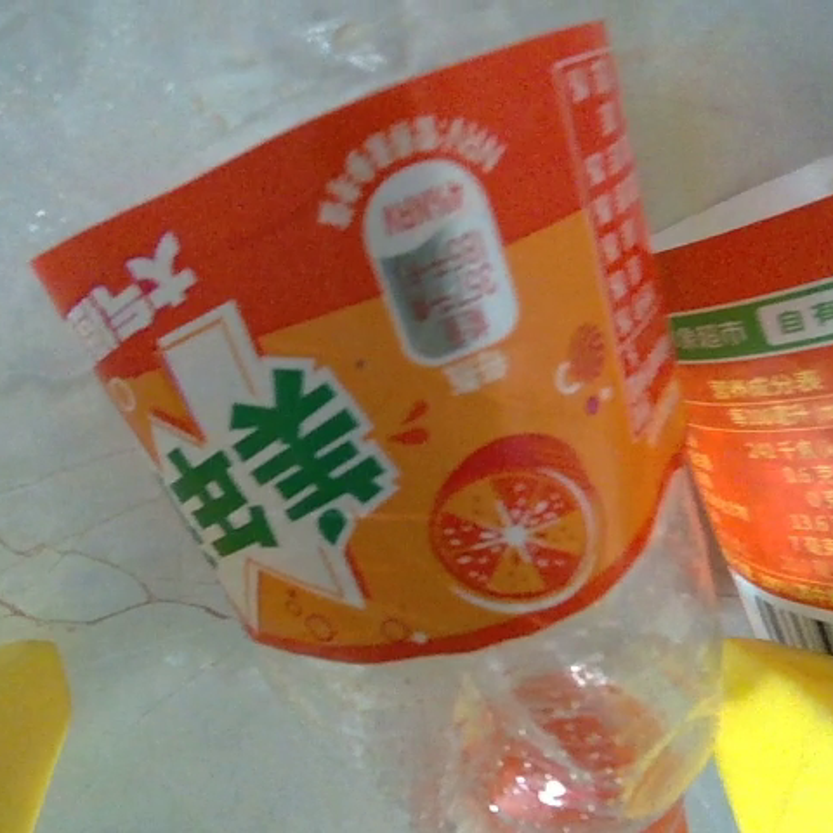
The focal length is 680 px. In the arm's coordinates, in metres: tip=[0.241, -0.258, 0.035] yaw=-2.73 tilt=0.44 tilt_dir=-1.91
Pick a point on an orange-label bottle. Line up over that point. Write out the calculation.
Orange-label bottle: pixel (387, 400)
Spot straight below the gripper: (345, 619)
Offset right in the image ≈ -0.011 m (as if seen from straight overhead; perspective puts the point's pixel right of the landing spot)
Offset up in the image ≈ 0.042 m
Image right, in the arm's axes = (cos(yaw), sin(yaw)) = (cos(-2.73), sin(-2.73)) = (-0.916, -0.400)
Image up, in the arm's axes = (-sin(yaw), cos(yaw)) = (0.400, -0.916)
Move = offset right × image right + offset up × image up = -0.011 × (-0.916, -0.400) + 0.042 × (0.400, -0.916) = (0.027, -0.034) m
Goal = tip + move = (0.241, -0.258) + (0.027, -0.034) = (0.268, -0.292) m
Length of the move = √(0.027² + (-0.034)²) = 0.043 m
Already lined up (within 0.02 m)? 0.043 ≥ 0.02, so no
